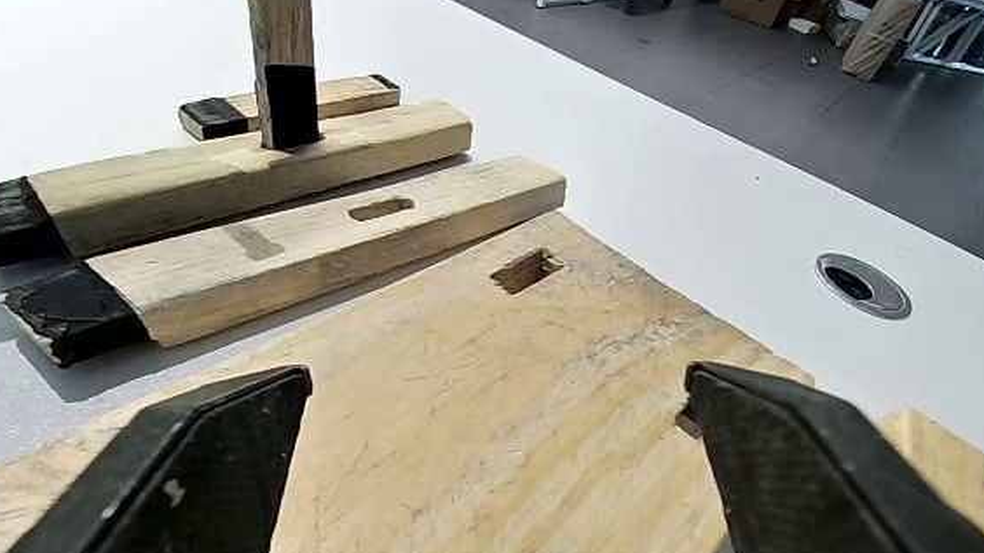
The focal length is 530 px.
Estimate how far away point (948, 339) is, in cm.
30.1
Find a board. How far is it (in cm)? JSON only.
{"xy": [199, 283], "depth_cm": 17.7}
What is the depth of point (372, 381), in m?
0.160
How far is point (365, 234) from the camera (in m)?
0.215
